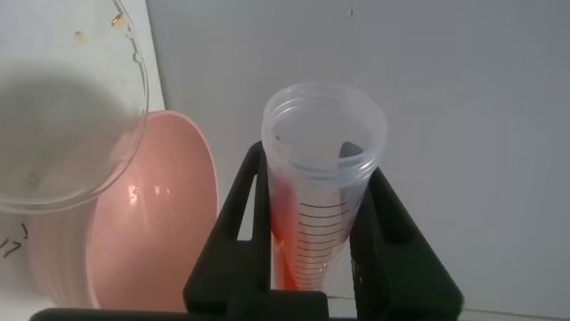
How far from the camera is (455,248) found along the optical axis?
314 millimetres

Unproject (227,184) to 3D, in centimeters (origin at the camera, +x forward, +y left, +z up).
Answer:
(33.3, 6.4, -2.3)

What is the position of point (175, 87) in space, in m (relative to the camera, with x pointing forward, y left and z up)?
(0.301, 0.113, 0.079)

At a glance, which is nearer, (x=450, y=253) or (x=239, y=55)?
(x=239, y=55)

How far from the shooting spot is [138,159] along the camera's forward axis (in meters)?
0.226

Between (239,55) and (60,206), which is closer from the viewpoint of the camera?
(60,206)

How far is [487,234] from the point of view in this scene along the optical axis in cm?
30.3

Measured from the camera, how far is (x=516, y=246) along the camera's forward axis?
303 millimetres

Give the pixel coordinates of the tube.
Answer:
(321,205)

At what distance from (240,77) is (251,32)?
0.042 metres

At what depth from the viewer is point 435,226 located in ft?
1.011

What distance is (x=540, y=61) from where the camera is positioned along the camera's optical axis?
237 mm

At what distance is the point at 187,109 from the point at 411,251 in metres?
0.280

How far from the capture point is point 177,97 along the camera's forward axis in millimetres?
304

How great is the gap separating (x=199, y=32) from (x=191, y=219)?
6.98 inches

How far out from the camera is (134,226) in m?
0.233

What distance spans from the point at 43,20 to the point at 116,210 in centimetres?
13.4
